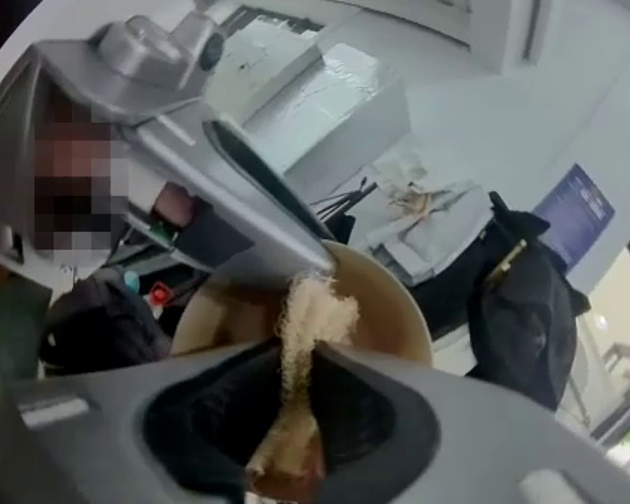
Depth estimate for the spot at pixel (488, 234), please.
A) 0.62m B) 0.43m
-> A) 0.62m
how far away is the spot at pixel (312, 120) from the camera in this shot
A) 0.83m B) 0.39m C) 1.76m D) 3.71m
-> A) 0.83m
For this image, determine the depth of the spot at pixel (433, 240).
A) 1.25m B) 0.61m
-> B) 0.61m
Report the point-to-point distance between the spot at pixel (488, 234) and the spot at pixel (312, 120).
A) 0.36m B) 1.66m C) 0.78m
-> C) 0.78m
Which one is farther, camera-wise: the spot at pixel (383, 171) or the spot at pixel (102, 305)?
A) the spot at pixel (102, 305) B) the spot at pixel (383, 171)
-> B) the spot at pixel (383, 171)
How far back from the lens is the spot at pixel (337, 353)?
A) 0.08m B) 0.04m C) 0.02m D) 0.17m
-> A) 0.08m
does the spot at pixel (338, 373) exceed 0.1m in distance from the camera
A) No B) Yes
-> A) No
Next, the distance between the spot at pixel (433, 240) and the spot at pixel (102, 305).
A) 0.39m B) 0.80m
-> B) 0.80m
